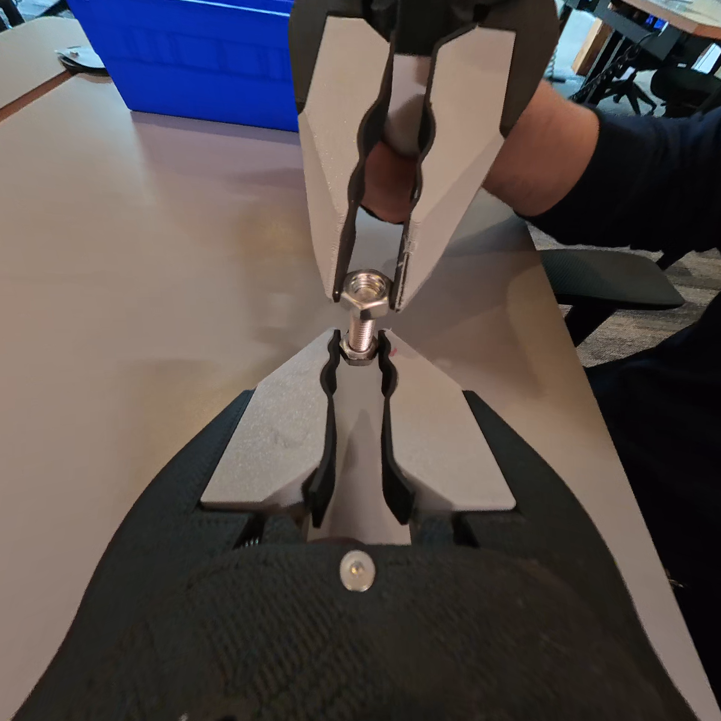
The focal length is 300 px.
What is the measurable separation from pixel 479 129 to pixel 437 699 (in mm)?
133

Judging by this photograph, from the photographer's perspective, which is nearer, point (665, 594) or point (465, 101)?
point (465, 101)

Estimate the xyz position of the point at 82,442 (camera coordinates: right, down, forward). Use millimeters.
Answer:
(-154, 45, 168)

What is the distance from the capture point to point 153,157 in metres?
0.324

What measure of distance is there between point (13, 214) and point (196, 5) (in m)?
0.255

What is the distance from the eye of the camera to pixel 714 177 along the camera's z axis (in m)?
0.225

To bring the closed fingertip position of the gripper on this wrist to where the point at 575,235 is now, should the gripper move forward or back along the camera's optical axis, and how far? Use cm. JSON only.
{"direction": "forward", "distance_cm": 12.8}

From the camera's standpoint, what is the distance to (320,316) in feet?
0.754

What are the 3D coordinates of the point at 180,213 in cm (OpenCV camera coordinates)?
(-16.6, -13.6, 27.9)

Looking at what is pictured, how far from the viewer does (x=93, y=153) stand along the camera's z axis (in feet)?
1.041

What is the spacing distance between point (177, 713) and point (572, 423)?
231mm

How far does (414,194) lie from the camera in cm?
9.8

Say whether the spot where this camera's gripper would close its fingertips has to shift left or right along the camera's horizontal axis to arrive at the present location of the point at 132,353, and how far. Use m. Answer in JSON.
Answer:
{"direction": "left", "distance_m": 0.150}

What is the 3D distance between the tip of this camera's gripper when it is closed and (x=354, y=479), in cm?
8.4

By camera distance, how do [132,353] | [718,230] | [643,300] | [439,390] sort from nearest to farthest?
[439,390] → [132,353] → [718,230] → [643,300]

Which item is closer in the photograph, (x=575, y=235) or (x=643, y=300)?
(x=575, y=235)

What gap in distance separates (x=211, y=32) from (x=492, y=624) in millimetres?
479

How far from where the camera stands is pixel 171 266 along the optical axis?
24.3 cm

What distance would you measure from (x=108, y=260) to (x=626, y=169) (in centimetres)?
41.3

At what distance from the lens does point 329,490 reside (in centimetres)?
7.8

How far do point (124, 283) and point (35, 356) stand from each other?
0.072 metres

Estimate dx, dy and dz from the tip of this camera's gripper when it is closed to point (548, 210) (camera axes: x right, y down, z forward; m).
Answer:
(0.165, -0.116, 0.112)

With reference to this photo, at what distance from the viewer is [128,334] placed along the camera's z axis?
0.206 m

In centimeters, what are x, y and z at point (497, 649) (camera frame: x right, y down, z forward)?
(1.9, 4.0, 4.2)

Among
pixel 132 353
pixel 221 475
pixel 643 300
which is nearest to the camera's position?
pixel 221 475

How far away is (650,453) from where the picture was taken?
24.2cm

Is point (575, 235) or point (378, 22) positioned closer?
point (378, 22)
